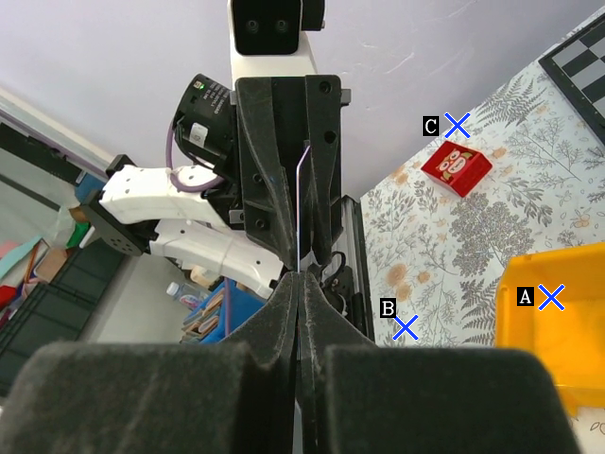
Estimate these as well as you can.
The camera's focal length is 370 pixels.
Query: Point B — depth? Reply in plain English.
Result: Estimated at 20.4 inches.
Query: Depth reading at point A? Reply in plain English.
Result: I'd estimate 14.5 inches.
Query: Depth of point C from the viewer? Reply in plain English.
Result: It's roughly 26.7 inches from the lens.
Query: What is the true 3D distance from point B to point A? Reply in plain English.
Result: Somewhere around 7.7 inches.
